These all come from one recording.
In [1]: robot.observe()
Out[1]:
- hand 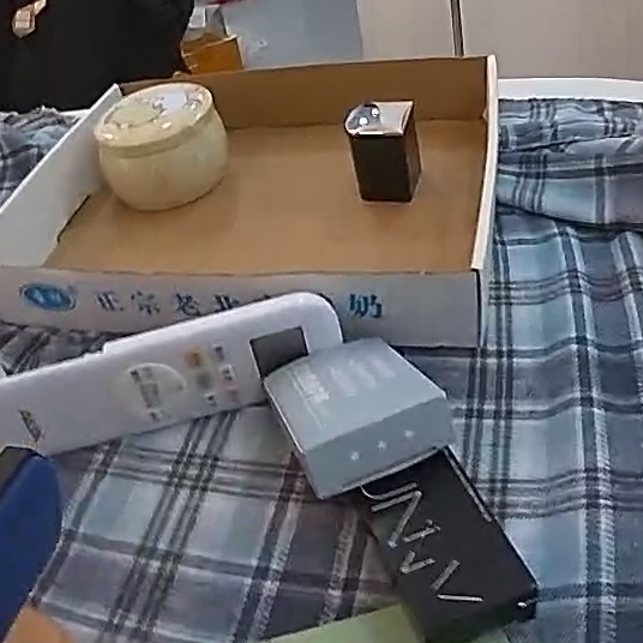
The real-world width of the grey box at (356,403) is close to 4.8 cm.
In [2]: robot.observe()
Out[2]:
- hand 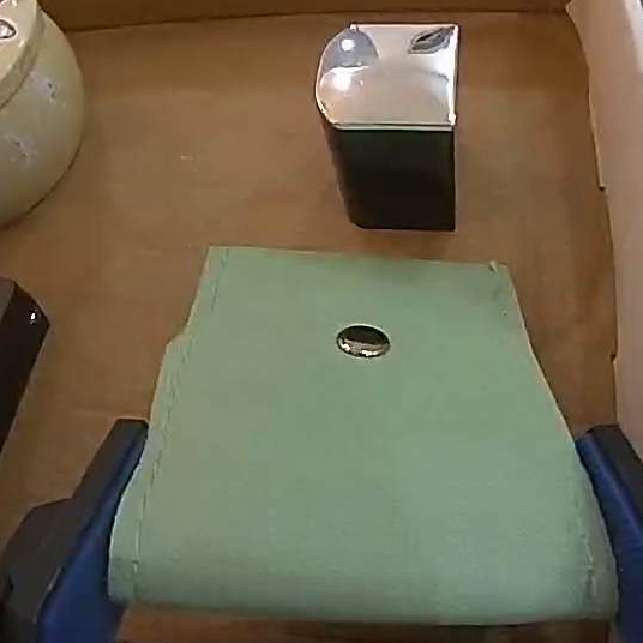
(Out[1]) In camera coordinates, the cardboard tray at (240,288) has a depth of 28.1 cm.
